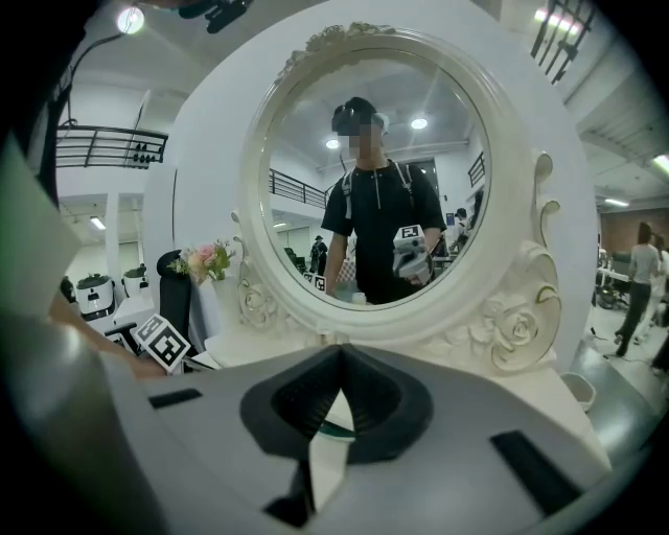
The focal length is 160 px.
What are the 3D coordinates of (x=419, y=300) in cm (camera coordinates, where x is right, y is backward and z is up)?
(11.9, -21.3, -5.1)

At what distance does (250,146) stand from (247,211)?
0.565 feet

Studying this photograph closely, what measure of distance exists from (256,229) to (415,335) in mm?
370

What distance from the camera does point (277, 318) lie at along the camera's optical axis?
0.345 m

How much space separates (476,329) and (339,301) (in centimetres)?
23.4

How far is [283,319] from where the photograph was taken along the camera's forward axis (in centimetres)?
33.5

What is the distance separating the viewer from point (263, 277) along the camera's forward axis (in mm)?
324

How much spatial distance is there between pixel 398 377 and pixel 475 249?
20.7 centimetres

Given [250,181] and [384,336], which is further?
[250,181]

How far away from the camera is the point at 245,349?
31.7cm

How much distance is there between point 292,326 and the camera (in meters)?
0.325

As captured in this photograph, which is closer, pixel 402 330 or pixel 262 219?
pixel 402 330

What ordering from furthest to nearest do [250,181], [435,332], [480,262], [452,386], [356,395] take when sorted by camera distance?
[250,181], [435,332], [480,262], [356,395], [452,386]

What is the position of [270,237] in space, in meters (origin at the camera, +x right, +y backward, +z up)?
(-0.157, -0.344, 0.065)

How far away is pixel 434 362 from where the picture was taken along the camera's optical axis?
197 mm

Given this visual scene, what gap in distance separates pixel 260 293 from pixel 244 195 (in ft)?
0.791

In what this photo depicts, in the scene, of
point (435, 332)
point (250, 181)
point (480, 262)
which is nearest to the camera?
point (480, 262)

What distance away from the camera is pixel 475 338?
0.170 metres

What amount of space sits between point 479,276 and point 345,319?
20.3 cm

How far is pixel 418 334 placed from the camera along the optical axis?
198 millimetres

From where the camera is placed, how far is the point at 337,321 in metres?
0.254

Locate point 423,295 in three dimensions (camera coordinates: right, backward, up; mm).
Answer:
(127, -216, -44)

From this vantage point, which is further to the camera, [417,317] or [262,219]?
[262,219]
